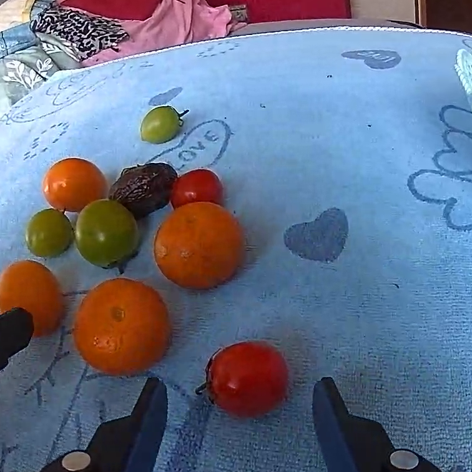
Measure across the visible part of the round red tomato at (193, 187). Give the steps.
True size: about 2.6 cm
Edge pixels: (172, 190), (221, 185)
Apparent size = sqrt((221 - 172)^2 + (190 - 185)^2) = 49 px
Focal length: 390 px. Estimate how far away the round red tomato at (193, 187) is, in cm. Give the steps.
Distance = focal length * true size / apparent size = 390 * 2.6 / 49 = 20.7 cm
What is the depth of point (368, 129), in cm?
23.3
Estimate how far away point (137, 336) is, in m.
0.136
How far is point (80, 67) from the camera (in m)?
0.950
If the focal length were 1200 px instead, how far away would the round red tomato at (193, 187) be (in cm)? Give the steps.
Distance = focal length * true size / apparent size = 1200 * 2.6 / 49 = 63.7 cm
